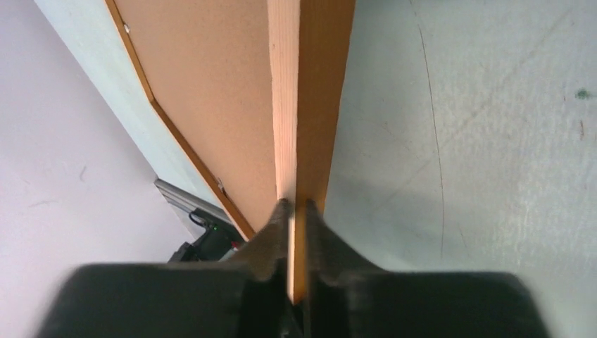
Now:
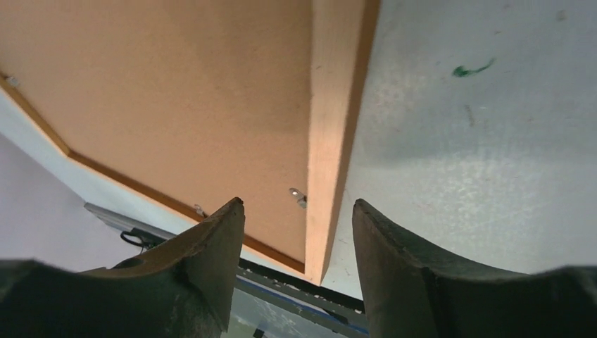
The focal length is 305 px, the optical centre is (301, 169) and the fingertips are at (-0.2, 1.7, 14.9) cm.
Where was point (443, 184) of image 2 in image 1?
[539, 189]
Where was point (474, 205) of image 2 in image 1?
[566, 211]
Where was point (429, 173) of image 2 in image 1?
[528, 177]
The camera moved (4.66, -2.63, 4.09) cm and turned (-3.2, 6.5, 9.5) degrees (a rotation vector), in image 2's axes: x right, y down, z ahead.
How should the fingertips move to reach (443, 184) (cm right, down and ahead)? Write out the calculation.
Match in image 1: (539, 189)
Lens distortion: small
With the camera's turn undone = (539, 189) rotated by (3.2, -6.5, -9.5) degrees = (487, 137)
Parallax in y = 137 - 184 = -47 px
Pixels from centre = 137 - 169 = -32 px
Depth = (focal length × move down - pixels from centre × move ahead) / parallax = (305 × (-2.63) - (-32) × 4.09) / (-47) = (-802.15 - (-130.88)) / (-47) = -671.27 / (-47) = 14.3 cm
Right of the camera = (x - centre x) × depth / focal length = (443 - 301) × 14.3 / 305 = 6.7 cm
Down from the camera = (y - centre y) × depth / focal length = (184 - 169) × 14.3 / 305 = 0.7 cm
From the fingertips = (right, down, depth) - fingertips = (6.7, 0.7, 14.3) - (-0.2, 1.7, 14.9) = (6.9, -1.0, -0.6) cm
If I closed now, would that point be between the fingertips? no
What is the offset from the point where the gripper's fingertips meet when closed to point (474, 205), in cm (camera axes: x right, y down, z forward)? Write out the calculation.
Match in image 1: (566, 211)
Lens distortion: small
With the camera's turn undone = (566, 211) rotated by (3.2, -6.5, -9.5) degrees = (512, 153)
Parallax in y = 153 - 205 = -52 px
Pixels from centre = 153 - 169 = -16 px
Depth = (focal length × move down - pixels from centre × move ahead) / parallax = (305 × (-2.63) - (-16) × 4.09) / (-52) = (-802.15 - (-65.44)) / (-52) = -736.71 / (-52) = 14.2 cm
Right of the camera = (x - centre x) × depth / focal length = (474 - 301) × 14.2 / 305 = 8.1 cm
Down from the camera = (y - centre y) × depth / focal length = (205 - 169) × 14.2 / 305 = 1.7 cm
From the fingertips = (right, down, depth) - fingertips = (8.1, 1.7, 14.2) - (-0.2, 1.7, 14.9) = (8.3, 0.0, -0.7) cm
If I closed now, would that point be between the fingertips? no
